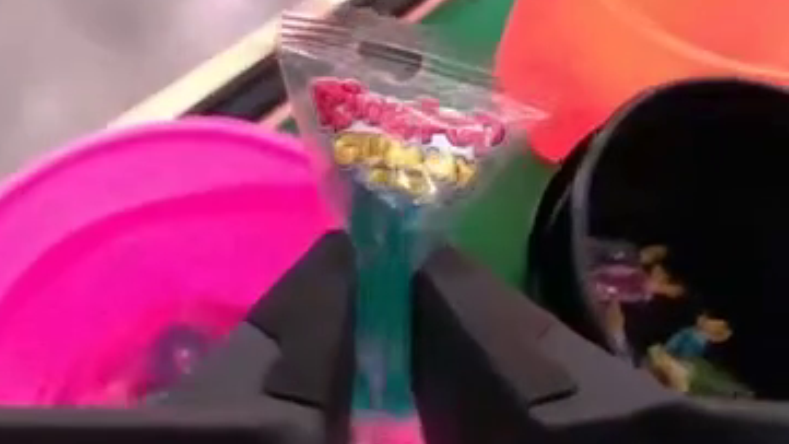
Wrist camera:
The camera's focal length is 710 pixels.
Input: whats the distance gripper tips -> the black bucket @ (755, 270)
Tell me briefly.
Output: Estimated at 0.259 m.
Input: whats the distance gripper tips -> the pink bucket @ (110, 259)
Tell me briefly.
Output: Estimated at 0.168 m.
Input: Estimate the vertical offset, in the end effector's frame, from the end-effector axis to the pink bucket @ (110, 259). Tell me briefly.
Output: Move 0.069 m down.
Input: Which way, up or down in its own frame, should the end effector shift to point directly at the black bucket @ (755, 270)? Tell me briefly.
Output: The gripper should go down.
